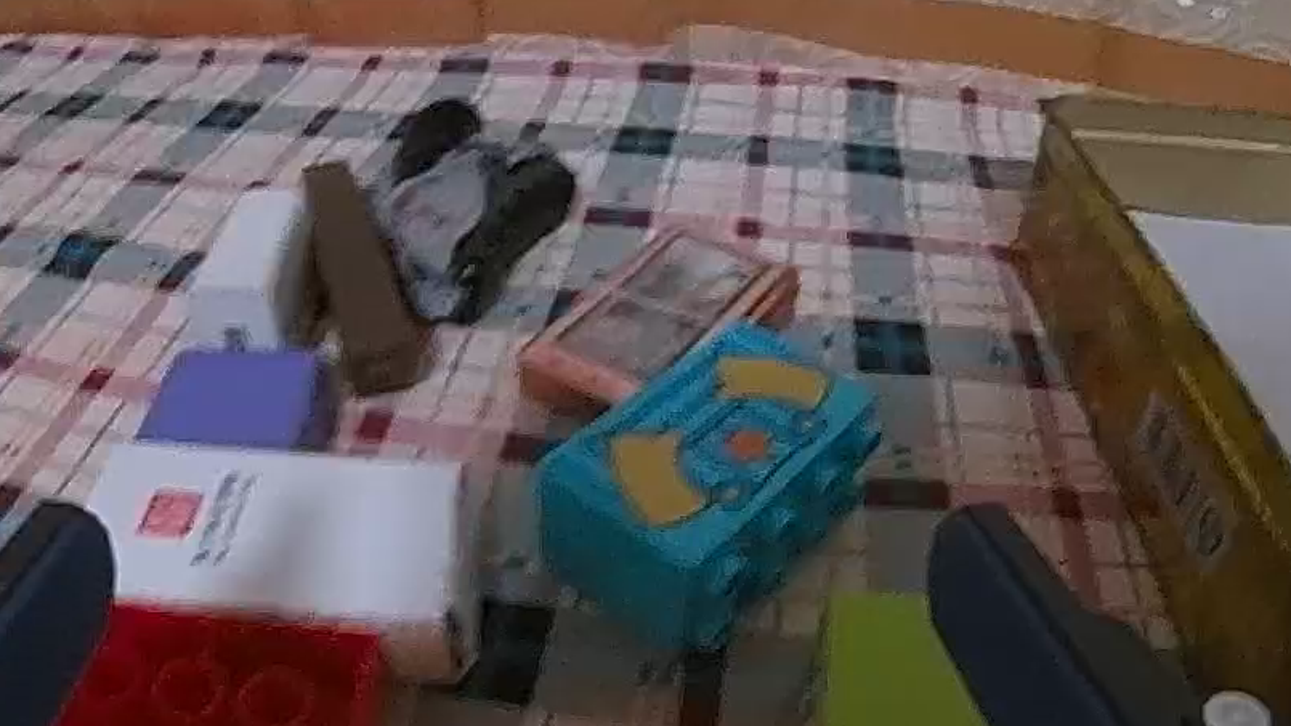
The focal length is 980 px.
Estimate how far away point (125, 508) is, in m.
0.178
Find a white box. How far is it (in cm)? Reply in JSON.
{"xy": [246, 289], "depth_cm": 22.6}
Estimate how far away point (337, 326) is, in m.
0.229
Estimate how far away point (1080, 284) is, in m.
0.233
